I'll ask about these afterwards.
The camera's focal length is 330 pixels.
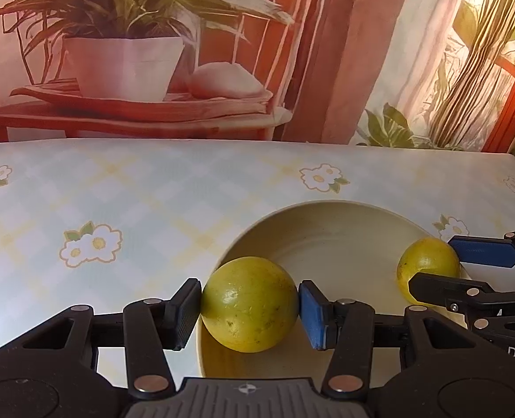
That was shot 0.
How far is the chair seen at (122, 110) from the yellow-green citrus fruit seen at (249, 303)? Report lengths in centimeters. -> 33.1
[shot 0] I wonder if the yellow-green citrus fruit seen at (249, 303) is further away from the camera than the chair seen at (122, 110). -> no
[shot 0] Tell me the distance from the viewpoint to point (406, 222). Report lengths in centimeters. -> 23.1
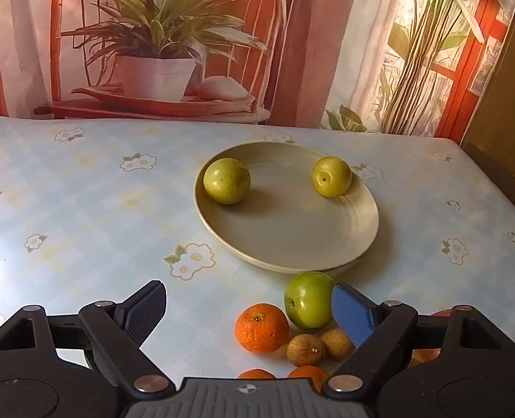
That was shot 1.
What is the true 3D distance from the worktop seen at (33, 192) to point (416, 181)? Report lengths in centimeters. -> 51.5
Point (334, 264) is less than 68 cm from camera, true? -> yes
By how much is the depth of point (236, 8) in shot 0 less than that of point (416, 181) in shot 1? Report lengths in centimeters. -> 14.7
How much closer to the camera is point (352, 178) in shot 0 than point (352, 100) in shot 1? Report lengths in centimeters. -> 32.4
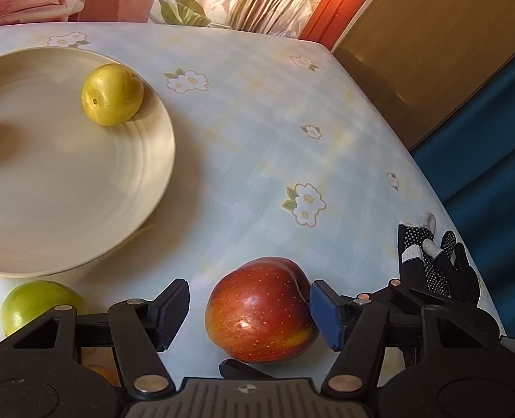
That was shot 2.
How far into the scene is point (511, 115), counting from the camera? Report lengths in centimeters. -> 51.3
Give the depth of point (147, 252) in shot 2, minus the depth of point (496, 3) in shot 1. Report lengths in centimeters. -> -25.6
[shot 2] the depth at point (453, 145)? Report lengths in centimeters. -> 65.5
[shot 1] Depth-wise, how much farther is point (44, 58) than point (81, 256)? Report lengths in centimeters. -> 18.6
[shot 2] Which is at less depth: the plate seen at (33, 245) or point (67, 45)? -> plate seen at (33, 245)
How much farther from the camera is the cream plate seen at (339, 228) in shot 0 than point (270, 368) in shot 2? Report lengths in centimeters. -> 3.8
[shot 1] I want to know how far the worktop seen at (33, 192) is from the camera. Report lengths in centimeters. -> 32.3
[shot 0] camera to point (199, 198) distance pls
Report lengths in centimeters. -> 25.3
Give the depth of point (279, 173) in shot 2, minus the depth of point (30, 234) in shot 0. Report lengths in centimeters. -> 8.7
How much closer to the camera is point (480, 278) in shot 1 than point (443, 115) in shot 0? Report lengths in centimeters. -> 14.9
